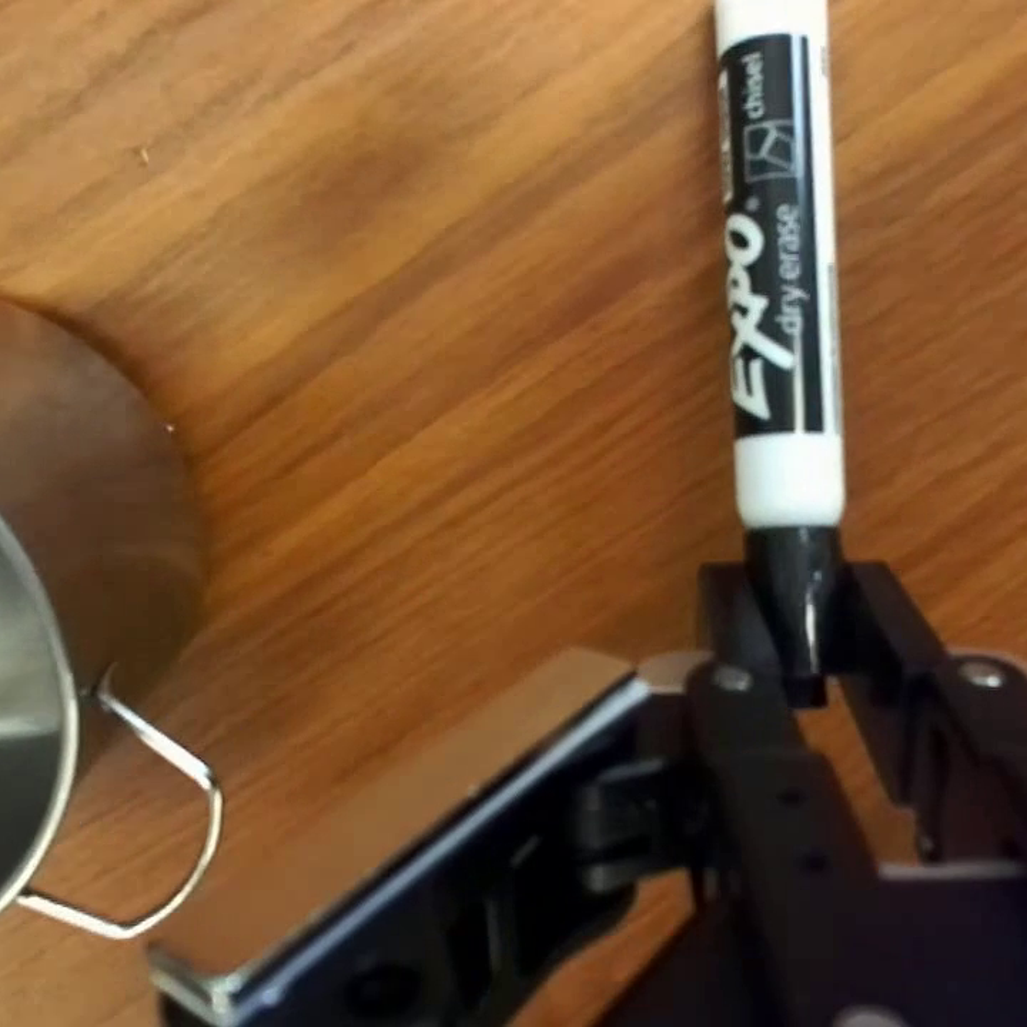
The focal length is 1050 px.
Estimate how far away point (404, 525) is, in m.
0.216
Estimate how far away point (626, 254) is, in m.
0.204
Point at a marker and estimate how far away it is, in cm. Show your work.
Pixel: (802, 454)
Endpoints: (730, 340), (837, 336)
Apparent size = √((837 − 730)² + (340 − 336)²) = 107 px
Real size ≈ 1.7 cm
Distance = focal length × real size ÷ apparent size = 1050 × 1.7 ÷ 107 = 16.7 cm
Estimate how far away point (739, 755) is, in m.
0.110
